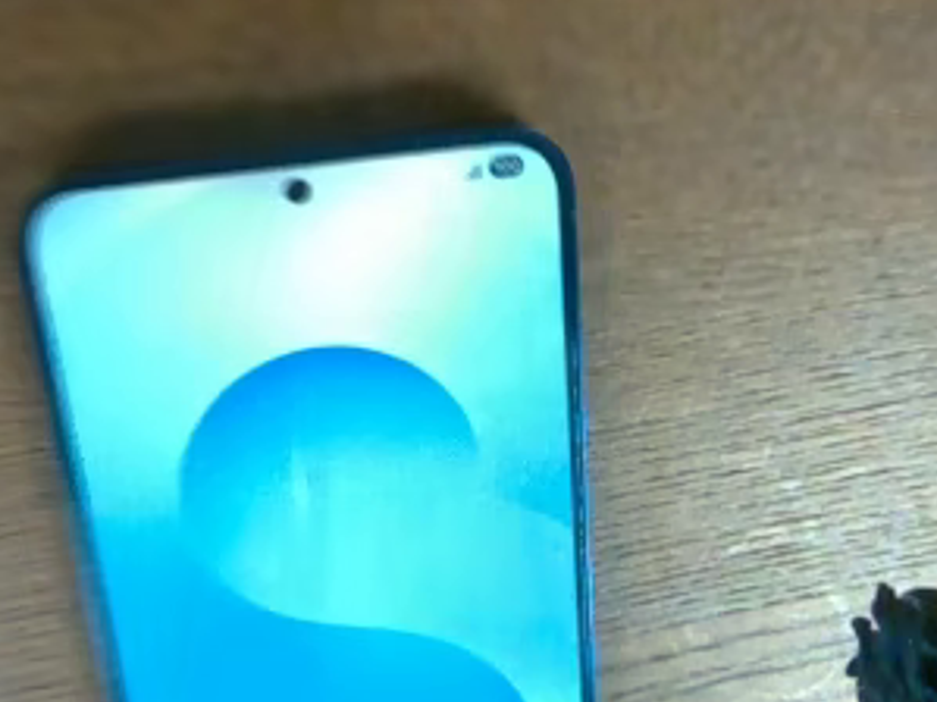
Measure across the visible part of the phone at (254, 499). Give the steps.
True size ≈ 7.4 cm
Opposite edges: (77, 509), (584, 482)
Size in pixels = √((584 − 77)² + (509 − 482)²) = 508 px
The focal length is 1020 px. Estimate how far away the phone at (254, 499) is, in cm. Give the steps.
Distance from the camera = focal length × true size / size in pixels = 1020 × 7.4 / 508 = 14.9 cm
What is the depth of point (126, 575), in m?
0.147
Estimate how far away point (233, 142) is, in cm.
14.3
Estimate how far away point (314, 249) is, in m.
0.137
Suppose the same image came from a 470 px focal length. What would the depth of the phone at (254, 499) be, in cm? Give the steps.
Distance from the camera = focal length × true size / size in pixels = 470 × 7.4 / 508 = 6.8 cm
